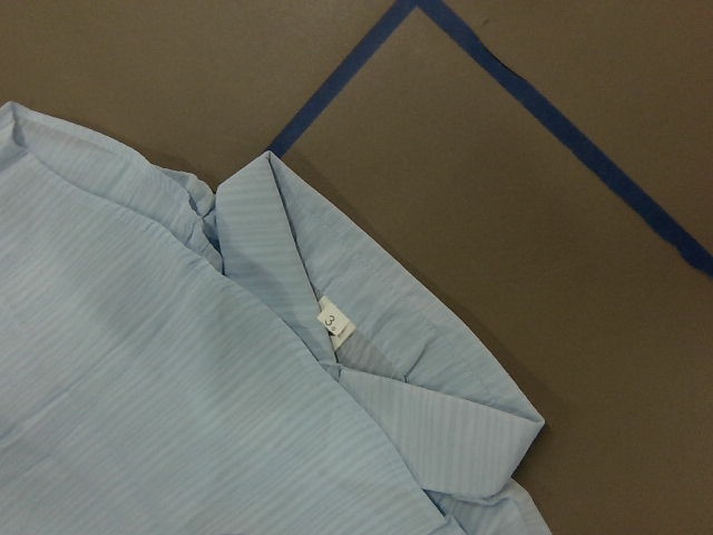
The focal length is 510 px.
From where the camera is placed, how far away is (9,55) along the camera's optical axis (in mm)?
327

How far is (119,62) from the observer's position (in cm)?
30.6

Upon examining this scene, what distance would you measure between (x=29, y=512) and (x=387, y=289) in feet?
0.93

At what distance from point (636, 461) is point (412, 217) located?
16.3cm

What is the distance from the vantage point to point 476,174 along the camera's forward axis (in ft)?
0.86

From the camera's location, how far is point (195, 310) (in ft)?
0.97

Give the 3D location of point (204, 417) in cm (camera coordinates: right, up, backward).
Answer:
(-9.0, -8.9, -30.1)

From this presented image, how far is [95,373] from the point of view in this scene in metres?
0.32

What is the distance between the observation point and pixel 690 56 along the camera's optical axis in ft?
0.78

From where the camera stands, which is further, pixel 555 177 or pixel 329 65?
pixel 329 65

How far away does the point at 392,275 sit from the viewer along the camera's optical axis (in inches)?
10.68

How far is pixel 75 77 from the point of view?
1.034 feet

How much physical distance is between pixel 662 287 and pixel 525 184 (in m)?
0.08

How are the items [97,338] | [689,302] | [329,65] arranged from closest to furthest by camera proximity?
[689,302]
[329,65]
[97,338]

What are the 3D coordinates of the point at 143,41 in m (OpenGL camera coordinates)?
(-0.125, 0.131, -0.301)

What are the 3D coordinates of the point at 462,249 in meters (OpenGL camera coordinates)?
(0.054, 0.009, -0.265)

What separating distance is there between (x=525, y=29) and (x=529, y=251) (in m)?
0.11

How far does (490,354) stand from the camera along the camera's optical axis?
26.2cm

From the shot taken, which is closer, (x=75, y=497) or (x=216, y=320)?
(x=216, y=320)

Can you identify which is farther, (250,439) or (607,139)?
(250,439)

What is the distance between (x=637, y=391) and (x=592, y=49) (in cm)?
16.7

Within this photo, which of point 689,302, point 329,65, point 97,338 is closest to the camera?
point 689,302

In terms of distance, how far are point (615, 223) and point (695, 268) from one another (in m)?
0.04
